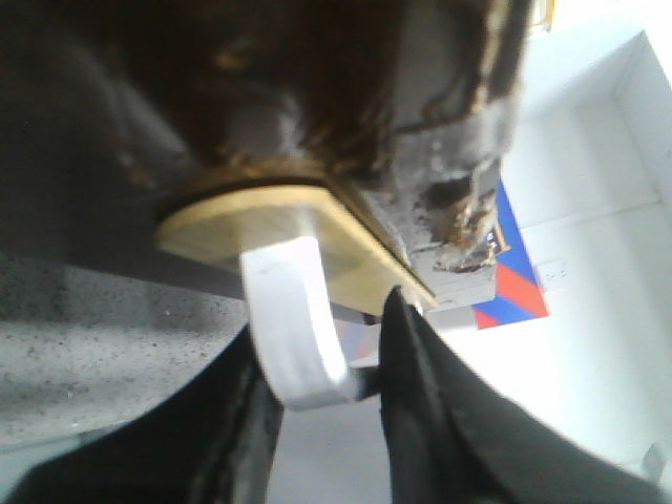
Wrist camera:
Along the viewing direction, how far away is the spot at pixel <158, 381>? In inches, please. It's 11.7 inches away.
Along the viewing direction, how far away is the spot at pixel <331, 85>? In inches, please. It's 2.4 inches away.
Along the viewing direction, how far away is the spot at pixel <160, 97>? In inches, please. It's 2.3 inches away.
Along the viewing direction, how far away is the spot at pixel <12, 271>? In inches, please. It's 8.9 inches away.
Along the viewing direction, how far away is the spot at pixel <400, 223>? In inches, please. It's 4.5 inches away.
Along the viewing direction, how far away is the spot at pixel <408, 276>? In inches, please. It's 6.4 inches away.
